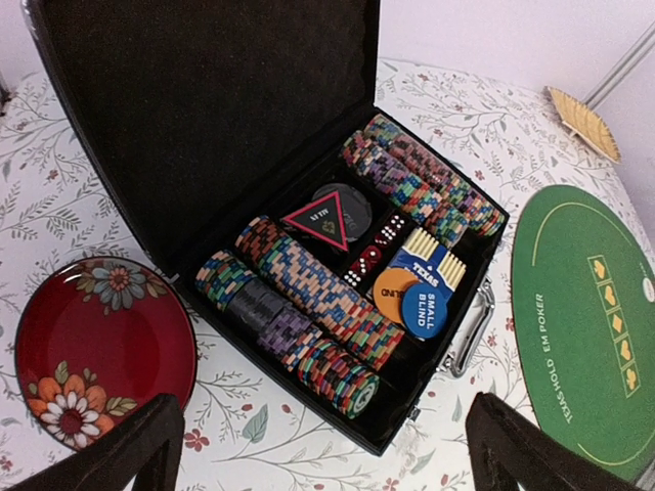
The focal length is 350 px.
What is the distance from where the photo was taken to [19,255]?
0.788 ft

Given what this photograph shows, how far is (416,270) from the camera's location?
0.306 metres

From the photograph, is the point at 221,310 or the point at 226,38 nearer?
the point at 226,38

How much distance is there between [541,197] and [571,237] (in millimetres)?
76

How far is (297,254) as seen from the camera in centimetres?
26.6

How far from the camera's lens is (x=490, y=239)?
13.29 inches

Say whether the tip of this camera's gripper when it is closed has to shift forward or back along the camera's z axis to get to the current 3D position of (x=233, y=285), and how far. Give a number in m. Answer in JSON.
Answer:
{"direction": "forward", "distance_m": 0.148}

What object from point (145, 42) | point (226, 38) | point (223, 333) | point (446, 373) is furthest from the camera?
point (446, 373)

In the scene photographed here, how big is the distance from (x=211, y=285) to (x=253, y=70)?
0.517 ft

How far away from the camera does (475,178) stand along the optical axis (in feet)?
1.391

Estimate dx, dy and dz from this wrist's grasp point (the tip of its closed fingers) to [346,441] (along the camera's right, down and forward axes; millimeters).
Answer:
(17, 111, 158)

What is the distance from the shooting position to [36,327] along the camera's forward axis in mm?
210

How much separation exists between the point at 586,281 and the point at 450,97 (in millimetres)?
349

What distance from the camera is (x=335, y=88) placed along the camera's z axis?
324 mm

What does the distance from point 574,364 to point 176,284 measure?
44.7cm

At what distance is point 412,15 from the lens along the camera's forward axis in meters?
0.430

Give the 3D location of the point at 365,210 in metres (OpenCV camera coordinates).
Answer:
(0.040, -0.030, 0.338)

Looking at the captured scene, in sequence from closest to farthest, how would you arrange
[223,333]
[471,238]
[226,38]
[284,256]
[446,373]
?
[226,38] < [223,333] < [284,256] < [446,373] < [471,238]

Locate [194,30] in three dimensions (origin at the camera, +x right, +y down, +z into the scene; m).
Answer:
(-0.075, -0.121, 0.166)

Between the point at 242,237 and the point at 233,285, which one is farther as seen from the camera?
the point at 242,237

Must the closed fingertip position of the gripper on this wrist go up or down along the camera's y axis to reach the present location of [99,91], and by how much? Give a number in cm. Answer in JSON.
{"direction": "up", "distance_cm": 12.6}

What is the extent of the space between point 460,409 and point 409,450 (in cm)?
6.4

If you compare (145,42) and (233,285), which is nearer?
(145,42)

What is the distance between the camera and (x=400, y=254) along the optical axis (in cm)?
30.9

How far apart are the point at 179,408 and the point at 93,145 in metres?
0.133

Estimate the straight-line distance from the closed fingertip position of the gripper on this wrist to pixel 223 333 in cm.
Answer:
16.2

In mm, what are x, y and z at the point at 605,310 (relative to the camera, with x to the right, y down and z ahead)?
(412, 102, 392)
